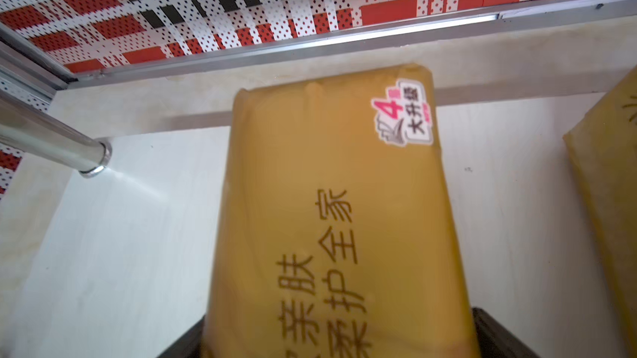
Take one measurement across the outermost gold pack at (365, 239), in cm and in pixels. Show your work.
True size ≈ 7.1 cm
Edge pixels: (218, 239), (456, 240)
Apparent size = √((456 − 218)² + (240 − 239)²) = 238 px
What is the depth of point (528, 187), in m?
0.137
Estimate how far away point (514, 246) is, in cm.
12.9
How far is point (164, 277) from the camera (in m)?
0.161
